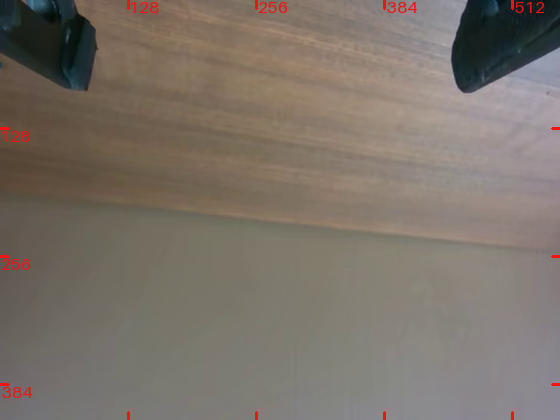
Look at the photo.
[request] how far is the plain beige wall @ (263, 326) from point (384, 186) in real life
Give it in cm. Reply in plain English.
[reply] Point (384, 186) and the plain beige wall @ (263, 326) sit about 28.3 cm from each other.
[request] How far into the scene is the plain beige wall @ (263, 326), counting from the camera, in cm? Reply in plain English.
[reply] The scene depth at the plain beige wall @ (263, 326) is 59.4 cm.
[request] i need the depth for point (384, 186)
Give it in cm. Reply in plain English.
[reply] The estimated depth of point (384, 186) from the camera is 54.6 cm.
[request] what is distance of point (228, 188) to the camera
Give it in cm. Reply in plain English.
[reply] The depth of point (228, 188) is 55.2 cm.
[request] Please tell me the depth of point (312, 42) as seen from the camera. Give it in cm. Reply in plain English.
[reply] The distance from the camera to point (312, 42) is 31.9 cm.
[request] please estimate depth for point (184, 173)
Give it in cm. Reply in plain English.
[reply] In this image, the depth of point (184, 173) is roughly 51.4 cm.
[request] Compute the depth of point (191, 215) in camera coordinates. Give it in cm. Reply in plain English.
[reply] The distance between the lens and point (191, 215) is 64.0 cm.
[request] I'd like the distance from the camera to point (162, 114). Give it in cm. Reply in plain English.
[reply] The z-distance from the camera to point (162, 114) is 40.1 cm.
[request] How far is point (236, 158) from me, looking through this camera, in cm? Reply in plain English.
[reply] The camera is separated from point (236, 158) by 47.7 cm.
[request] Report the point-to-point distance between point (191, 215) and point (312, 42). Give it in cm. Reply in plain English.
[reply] The segment joining point (191, 215) and point (312, 42) has a length of 39.6 cm.
